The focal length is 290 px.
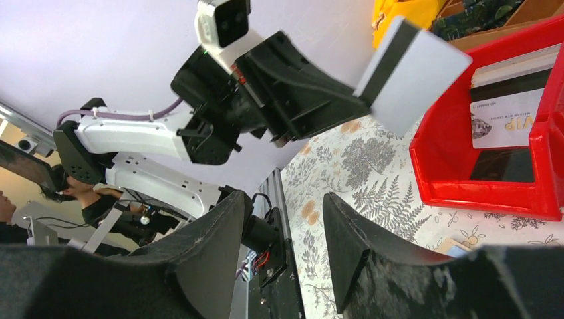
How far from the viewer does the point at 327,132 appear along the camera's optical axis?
2.376 feet

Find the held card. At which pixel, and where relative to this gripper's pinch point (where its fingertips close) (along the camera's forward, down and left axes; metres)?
(416, 76), offset (0.043, -0.076, -0.089)

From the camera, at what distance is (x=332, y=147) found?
652 mm

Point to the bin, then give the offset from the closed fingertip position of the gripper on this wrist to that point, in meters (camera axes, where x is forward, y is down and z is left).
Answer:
(492, 199), offset (0.101, 0.014, -0.183)

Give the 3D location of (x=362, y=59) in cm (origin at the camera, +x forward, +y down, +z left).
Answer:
(75.7, -27.3, -20.6)

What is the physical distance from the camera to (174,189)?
0.506m

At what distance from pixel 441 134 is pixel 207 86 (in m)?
0.273

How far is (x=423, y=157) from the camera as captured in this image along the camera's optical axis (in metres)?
0.307

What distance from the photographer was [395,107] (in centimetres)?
21.9

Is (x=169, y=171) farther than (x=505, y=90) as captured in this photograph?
Yes

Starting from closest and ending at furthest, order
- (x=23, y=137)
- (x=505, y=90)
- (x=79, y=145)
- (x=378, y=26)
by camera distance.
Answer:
(x=505, y=90)
(x=79, y=145)
(x=378, y=26)
(x=23, y=137)

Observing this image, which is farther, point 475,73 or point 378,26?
point 378,26

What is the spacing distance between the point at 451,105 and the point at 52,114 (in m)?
0.904

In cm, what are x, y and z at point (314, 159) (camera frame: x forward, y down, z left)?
(69.3, -0.9, -7.1)

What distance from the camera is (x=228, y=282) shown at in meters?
0.106

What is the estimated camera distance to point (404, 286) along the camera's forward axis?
4.8 cm

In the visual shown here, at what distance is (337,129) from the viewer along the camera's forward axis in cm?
68.6

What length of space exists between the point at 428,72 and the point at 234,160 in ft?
2.298

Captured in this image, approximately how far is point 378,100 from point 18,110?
91.8cm
